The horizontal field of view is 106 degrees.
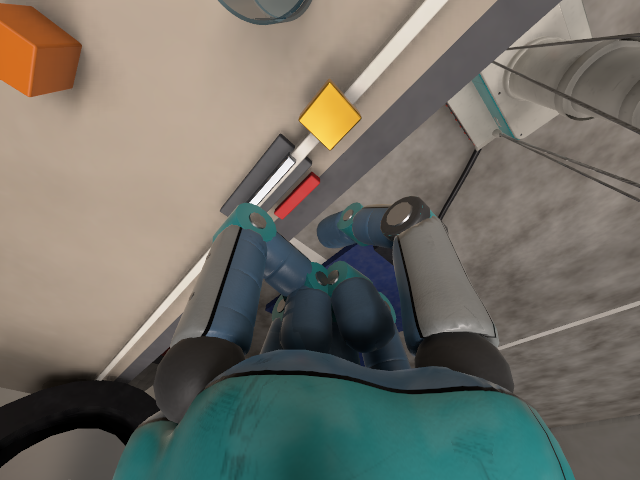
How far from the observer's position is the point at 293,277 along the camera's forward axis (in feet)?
0.252

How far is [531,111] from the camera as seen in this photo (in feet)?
2.943

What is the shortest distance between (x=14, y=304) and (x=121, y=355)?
23.6cm

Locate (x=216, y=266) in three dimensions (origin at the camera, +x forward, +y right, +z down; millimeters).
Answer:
(57, -24, 6)

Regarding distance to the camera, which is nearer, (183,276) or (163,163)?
(163,163)

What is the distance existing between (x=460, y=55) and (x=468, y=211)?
144.7cm

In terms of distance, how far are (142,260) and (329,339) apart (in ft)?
1.539

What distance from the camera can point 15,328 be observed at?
0.579 meters

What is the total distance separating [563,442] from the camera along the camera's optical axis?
4252 mm

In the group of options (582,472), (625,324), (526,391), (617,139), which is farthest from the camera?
(582,472)

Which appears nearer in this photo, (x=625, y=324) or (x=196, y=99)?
(x=196, y=99)

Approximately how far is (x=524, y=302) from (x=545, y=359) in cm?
130.4

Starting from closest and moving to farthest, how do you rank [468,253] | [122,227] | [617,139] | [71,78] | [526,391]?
[71,78], [122,227], [617,139], [468,253], [526,391]

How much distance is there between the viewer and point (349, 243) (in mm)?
106

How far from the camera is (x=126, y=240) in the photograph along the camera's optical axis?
15.43 inches

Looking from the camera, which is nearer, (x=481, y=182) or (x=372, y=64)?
(x=372, y=64)

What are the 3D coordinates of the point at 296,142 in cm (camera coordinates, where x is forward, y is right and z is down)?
(28.7, -2.8, -11.5)

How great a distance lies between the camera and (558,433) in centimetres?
434.6

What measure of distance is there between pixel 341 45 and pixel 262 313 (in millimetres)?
2220

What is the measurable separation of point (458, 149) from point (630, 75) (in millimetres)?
742

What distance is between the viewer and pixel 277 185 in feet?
0.990

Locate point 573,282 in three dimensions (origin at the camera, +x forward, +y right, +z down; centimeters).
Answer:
(186.0, 193.9, 32.5)

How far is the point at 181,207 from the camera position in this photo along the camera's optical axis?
13.74 inches
